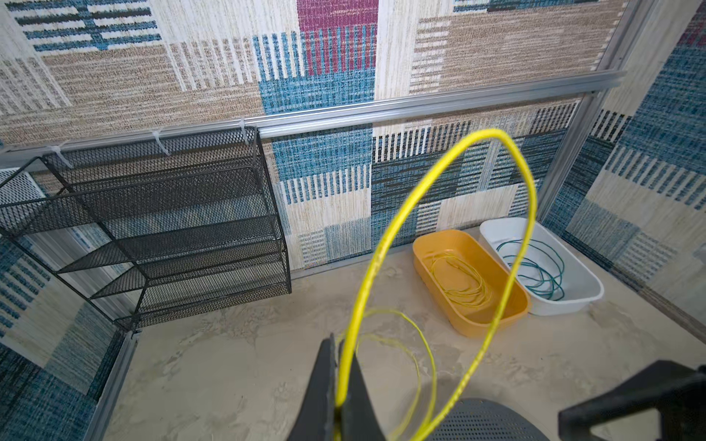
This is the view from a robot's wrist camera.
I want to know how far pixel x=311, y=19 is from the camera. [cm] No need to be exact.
39
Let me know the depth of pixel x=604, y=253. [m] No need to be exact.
0.66
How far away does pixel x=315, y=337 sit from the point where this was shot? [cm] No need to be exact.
53
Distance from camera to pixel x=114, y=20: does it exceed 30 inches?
nope
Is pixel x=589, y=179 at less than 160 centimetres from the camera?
yep
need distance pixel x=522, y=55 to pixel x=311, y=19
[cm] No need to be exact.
45
